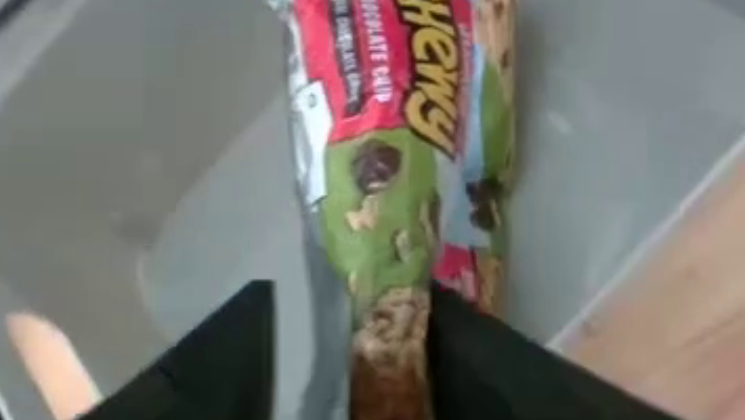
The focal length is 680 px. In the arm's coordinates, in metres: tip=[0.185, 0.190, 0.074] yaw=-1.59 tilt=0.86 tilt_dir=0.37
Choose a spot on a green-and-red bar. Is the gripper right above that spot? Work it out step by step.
Green-and-red bar: at (399, 124)
Spot straight below the gripper: (345, 312)
Offset right in the picture ≈ 0.015 m
Offset up in the picture ≈ 0.022 m
Picture right, in the arm's axes = (cos(yaw), sin(yaw)) = (cos(-1.59), sin(-1.59)) = (-0.019, -1.000)
Picture up, in the arm's axes = (-sin(yaw), cos(yaw)) = (1.000, -0.019)
Move = offset right × picture right + offset up × picture up = 0.015 × (-0.019, -1.000) + 0.022 × (1.000, -0.019) = (0.022, -0.015) m
Goal = tip + move = (0.185, 0.190) + (0.022, -0.015) = (0.207, 0.175) m
Distance to move = √(0.022² + (-0.015)²) = 0.027 m
Lined up (within 0.02 m)? 0.027 ≥ 0.02, so no
